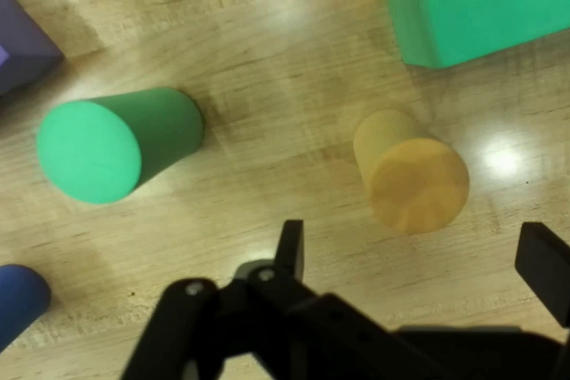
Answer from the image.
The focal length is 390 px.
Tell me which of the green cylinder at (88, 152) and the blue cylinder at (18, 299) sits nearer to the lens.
the green cylinder
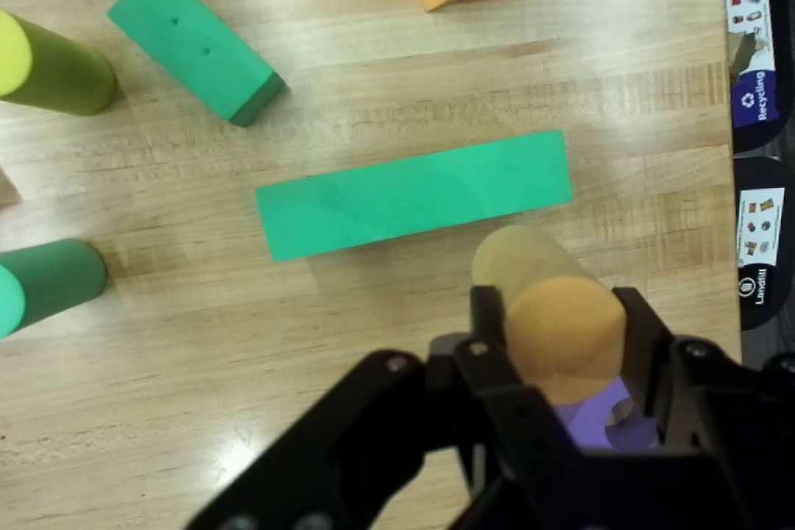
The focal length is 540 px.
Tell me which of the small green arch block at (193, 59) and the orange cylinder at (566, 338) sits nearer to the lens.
the orange cylinder
